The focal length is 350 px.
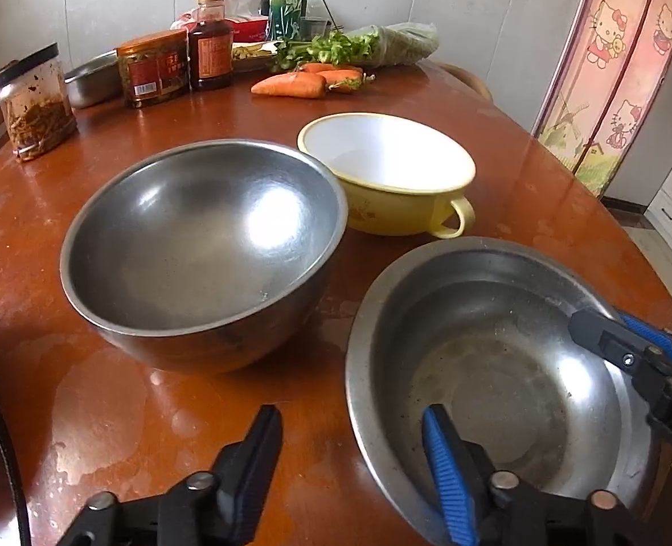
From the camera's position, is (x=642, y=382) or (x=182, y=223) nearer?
(x=642, y=382)

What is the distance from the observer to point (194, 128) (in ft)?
1.047

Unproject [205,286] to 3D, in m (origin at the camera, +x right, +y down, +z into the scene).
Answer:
(-0.056, 0.004, 0.144)

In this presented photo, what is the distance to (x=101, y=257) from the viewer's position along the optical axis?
0.405 feet

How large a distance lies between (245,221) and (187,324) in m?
0.057

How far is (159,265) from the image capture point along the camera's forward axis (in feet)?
0.473

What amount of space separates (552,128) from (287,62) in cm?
158.1

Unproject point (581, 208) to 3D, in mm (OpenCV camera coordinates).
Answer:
(253, -78, 297)

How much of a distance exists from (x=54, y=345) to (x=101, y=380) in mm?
45

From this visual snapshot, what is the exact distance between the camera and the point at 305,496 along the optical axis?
112 mm

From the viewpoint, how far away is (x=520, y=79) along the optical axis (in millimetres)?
1221

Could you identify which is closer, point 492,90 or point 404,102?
point 404,102

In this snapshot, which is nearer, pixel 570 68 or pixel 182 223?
pixel 182 223

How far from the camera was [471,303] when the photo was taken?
6.39 inches

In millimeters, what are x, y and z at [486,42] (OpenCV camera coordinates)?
(567, -948, 1080)

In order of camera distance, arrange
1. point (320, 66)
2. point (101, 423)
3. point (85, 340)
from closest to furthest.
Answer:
1. point (101, 423)
2. point (85, 340)
3. point (320, 66)

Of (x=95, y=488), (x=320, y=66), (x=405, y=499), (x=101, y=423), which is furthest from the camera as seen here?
(x=320, y=66)

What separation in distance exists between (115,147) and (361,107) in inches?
10.86

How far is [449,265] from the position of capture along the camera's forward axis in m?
0.151

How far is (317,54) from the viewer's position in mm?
419

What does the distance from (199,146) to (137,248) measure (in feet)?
0.191

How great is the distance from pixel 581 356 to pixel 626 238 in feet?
0.796

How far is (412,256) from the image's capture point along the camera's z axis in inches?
5.68
